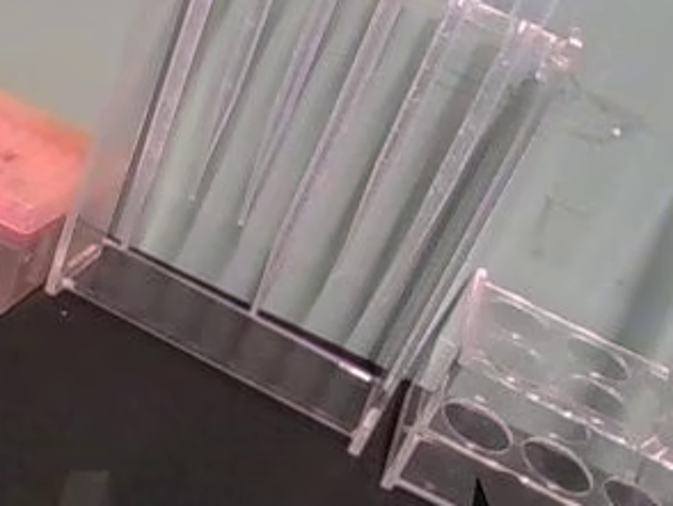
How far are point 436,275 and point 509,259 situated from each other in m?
0.034

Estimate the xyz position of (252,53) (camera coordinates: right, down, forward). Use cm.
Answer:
(-3.8, -8.9, 39.9)

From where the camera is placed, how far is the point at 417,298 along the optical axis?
0.430 metres

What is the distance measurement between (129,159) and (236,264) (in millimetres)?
73

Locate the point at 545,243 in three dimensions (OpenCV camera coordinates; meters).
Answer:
(0.092, -0.004, 0.410)

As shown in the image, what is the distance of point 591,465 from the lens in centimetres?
43.6

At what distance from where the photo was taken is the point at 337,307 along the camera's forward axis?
1.441 ft

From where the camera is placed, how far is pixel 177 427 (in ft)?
1.152

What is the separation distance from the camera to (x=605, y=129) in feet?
1.262

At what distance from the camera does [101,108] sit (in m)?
0.424

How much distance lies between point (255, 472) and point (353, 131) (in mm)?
154

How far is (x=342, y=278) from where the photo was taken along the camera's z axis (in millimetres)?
433

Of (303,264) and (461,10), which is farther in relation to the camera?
(303,264)

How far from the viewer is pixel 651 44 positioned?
36.7 cm

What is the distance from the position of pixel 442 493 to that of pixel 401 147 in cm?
14.7

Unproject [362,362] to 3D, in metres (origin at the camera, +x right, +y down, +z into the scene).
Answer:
(0.012, 0.053, 0.441)

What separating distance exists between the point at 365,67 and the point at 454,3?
0.061 meters

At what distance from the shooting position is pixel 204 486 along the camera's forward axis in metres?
0.330

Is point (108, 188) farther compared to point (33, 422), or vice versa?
point (108, 188)

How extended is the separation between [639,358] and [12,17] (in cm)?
33.5

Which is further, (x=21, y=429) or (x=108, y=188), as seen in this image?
(x=108, y=188)
